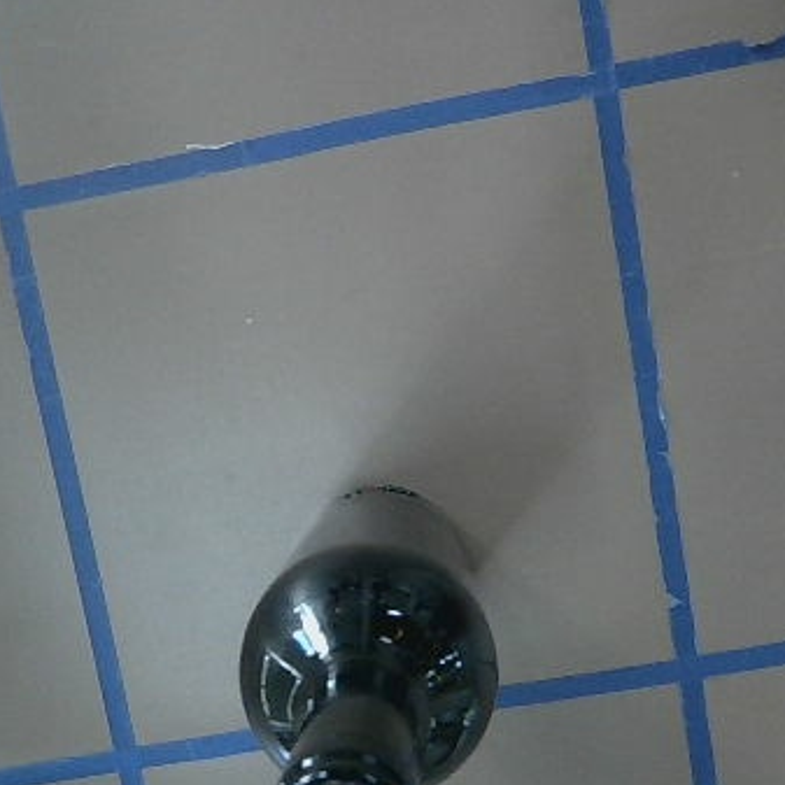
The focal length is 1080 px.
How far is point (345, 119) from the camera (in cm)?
42.3
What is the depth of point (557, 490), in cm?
43.9
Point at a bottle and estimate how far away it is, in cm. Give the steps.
Pixel: (366, 655)
Opposite edges: (248, 716), (495, 667)
Apparent size = √((495 − 248)² + (716 − 667)²) = 252 px
Actual size ≈ 6.9 cm
Distance from the camera = focal length × actual size / apparent size = 1080 × 6.9 / 252 = 29.6 cm
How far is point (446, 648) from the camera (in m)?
0.285
